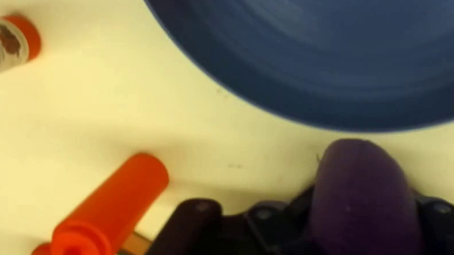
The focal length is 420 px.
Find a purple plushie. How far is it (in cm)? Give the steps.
Pixel: (364, 198)
Edge pixels: (311, 209), (416, 211)
Apparent size = sqrt((416 - 311)**2 + (211 - 209)**2) = 105 px
Physical size ~ 3.1 cm
Depth = focal length * physical size / apparent size = 420 * 3.1 / 105 = 12.4 cm
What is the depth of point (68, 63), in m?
0.29
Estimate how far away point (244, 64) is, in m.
0.23
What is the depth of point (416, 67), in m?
0.23
